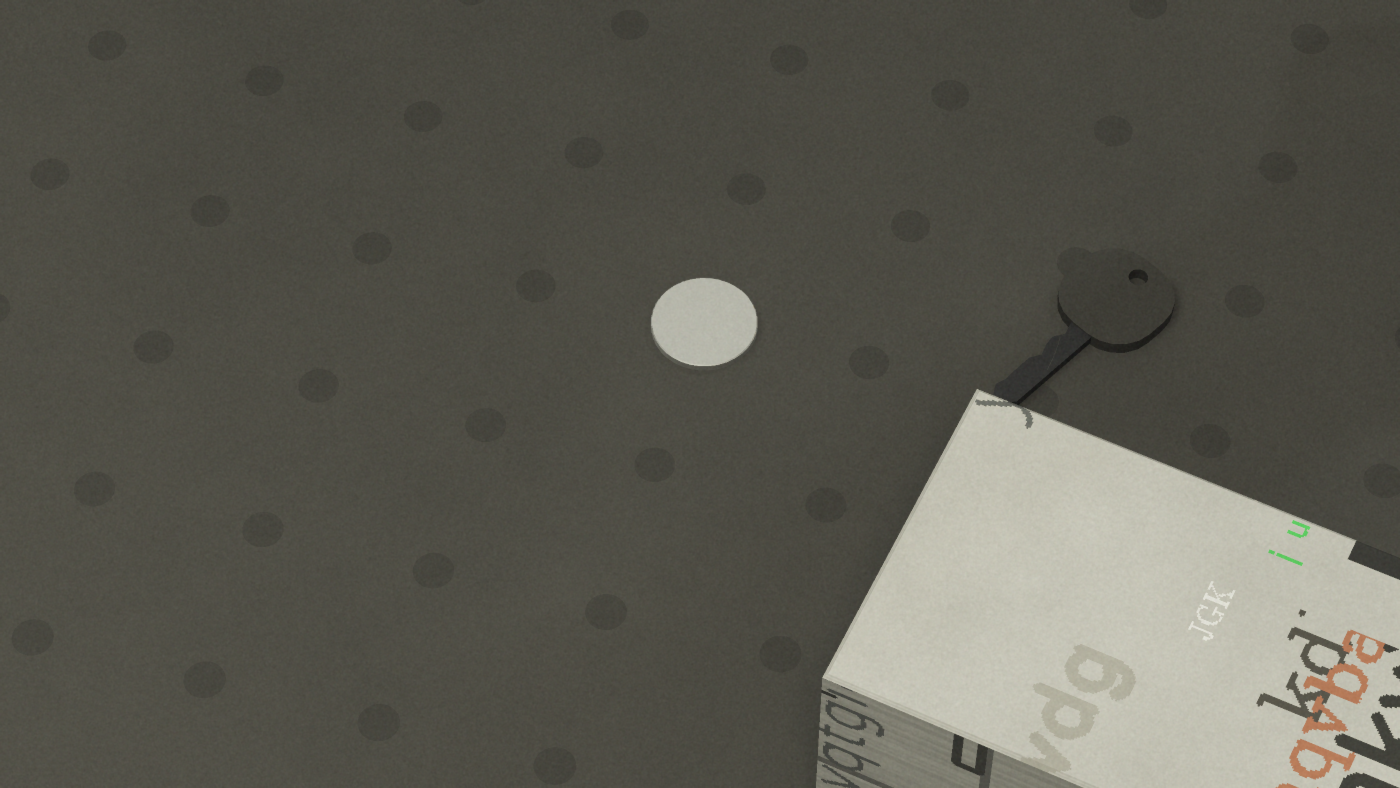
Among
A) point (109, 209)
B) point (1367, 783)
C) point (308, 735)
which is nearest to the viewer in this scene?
point (1367, 783)

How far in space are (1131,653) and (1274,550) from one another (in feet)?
0.112

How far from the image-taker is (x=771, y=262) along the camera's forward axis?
34.42 inches

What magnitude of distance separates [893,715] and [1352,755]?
0.080 metres

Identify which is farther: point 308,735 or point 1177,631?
point 308,735

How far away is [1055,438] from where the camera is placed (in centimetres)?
77.0

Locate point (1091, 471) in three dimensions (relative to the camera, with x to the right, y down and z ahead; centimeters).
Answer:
(7.1, 1.4, 76.6)

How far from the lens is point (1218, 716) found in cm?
73.8

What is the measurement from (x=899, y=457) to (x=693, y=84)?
10.2cm

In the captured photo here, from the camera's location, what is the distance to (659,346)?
86.1cm

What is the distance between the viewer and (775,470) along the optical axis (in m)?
0.847

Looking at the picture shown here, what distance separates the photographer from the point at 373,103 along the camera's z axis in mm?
896

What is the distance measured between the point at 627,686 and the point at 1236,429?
0.136m

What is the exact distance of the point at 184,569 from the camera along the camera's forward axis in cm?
83.3

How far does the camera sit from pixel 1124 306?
2.837 feet

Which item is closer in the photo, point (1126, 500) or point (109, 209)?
point (1126, 500)

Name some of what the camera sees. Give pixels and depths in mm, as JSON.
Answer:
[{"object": "coin", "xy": [704, 324], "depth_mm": 863}]

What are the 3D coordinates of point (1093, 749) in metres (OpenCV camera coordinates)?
(0.068, 0.062, 0.735)
